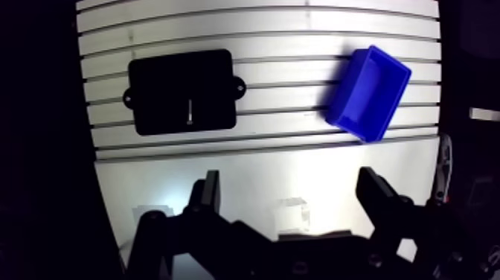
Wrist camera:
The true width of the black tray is 15.0 cm.
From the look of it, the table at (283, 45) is 51.5 cm from the camera.
